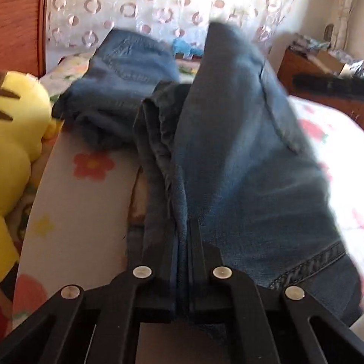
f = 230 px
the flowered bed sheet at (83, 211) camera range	17.9 centimeters
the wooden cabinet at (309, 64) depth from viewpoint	162.5 centimeters
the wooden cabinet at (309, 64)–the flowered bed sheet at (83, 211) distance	213.5 centimeters
